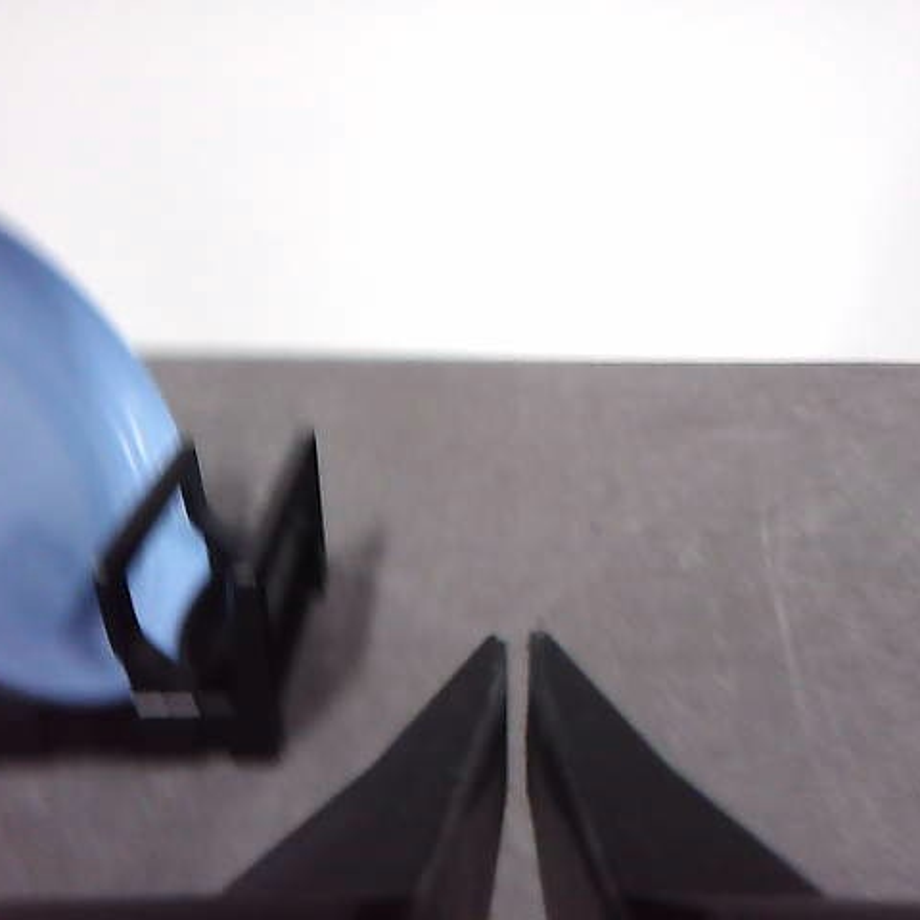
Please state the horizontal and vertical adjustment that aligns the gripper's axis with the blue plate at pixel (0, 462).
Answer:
To center the blue plate at pixel (0, 462) on the tool axis, the gripper moves 20.0 cm to the left and 5.2 cm down.
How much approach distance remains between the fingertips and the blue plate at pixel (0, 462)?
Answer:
The remaining forward travel before the fingers are even with the blue plate at pixel (0, 462) is 21.1 cm.
